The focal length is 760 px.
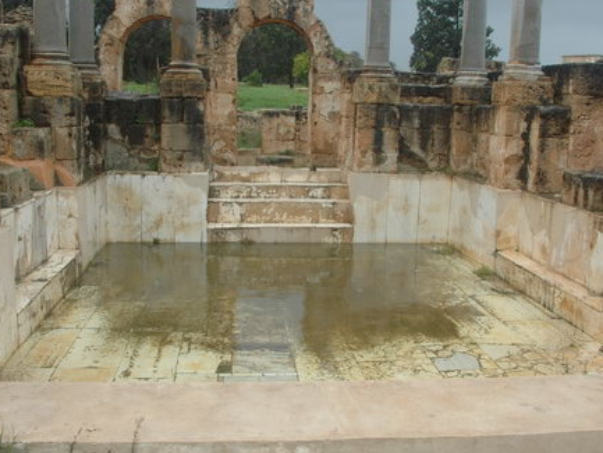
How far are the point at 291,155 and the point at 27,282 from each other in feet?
31.2

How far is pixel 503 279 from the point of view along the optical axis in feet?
26.9

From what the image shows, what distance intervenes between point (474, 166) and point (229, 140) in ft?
19.0

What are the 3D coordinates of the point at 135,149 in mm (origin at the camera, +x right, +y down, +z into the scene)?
(-2211, -1022, 10027)

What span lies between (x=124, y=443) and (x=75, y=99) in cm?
626

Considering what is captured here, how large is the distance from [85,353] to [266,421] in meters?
2.94

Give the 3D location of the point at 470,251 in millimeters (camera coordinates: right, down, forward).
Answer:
(2088, 311, 9505)

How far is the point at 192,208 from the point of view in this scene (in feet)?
32.4

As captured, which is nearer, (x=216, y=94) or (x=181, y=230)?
(x=181, y=230)

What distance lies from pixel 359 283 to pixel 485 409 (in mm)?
4680

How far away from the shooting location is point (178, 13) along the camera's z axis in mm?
10090

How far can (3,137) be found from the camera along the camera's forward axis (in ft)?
25.0

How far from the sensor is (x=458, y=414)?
3.22 meters

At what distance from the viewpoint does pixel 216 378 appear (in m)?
5.20

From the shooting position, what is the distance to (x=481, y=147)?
31.5 ft

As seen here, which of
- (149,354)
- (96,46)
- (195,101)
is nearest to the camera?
(149,354)

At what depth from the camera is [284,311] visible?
6849 millimetres

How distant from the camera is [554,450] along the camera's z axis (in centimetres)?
308

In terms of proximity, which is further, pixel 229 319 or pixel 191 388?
pixel 229 319

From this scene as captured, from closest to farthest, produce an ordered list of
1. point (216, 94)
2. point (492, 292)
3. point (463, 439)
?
point (463, 439), point (492, 292), point (216, 94)

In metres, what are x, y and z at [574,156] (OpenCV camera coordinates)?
(3.25, -0.83, 9.18)

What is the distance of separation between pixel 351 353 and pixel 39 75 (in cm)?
470

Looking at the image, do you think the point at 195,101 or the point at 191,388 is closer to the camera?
the point at 191,388
